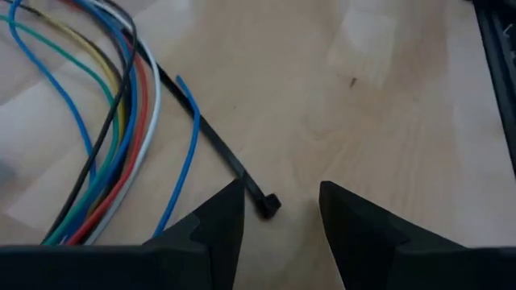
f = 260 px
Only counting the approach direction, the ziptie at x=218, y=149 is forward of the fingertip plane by 1.1 centimeters.
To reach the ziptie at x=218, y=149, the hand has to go left.
